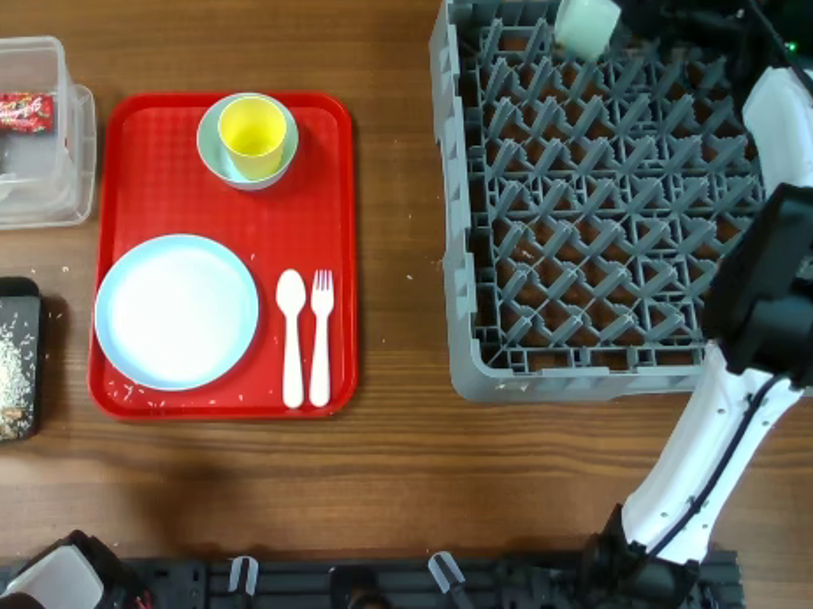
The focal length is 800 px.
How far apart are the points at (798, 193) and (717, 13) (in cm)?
28.6
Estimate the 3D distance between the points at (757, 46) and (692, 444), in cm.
35.6
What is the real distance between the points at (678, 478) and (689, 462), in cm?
1.8
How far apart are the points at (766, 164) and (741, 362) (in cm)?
17.3
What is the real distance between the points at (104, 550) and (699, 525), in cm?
51.0
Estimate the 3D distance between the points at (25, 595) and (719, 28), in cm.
74.6
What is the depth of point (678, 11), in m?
0.73
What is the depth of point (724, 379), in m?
0.59
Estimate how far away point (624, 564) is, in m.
0.68
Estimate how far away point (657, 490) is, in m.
0.67
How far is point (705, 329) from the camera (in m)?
0.61
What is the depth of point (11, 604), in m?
0.44
